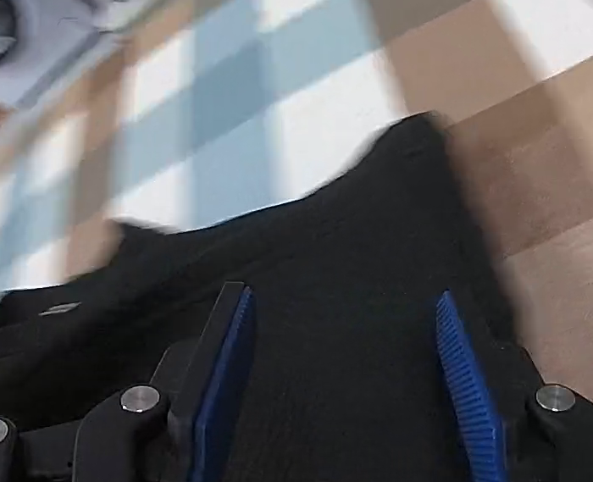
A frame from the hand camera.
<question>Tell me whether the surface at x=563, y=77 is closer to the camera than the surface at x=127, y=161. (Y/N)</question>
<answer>Y</answer>
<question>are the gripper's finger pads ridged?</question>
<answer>Yes, the pads have ridges on them.</answer>
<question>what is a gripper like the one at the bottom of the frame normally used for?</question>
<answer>It's used to grasp, hold and move objects.</answer>
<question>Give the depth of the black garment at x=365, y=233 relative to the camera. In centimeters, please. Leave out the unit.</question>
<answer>20.6</answer>
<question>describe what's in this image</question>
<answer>A gripper with two blue-padded fingers is over a piece of black fabric lying on a blurry checked cloth in blue, brown and white, with a grey object partly visible in the top-left corner.</answer>
